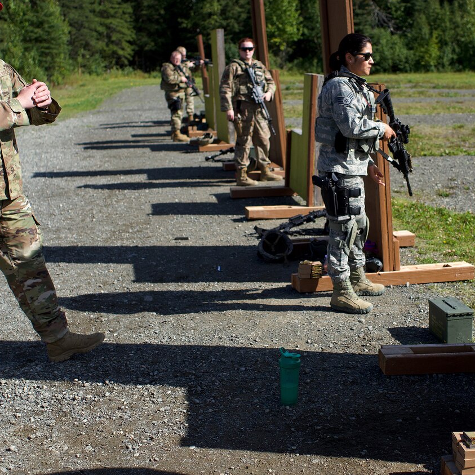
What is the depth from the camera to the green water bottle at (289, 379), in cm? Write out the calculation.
Edge pixels: (289, 350), (289, 405)
Physical span across the view ≈ 31.7 cm
Span in pixels = 405 - 350 = 55 px
Focal length ≈ 750 px
Depth = focal length * physical span / span in pixels = 750 * 31.7 / 55 = 432.3 cm
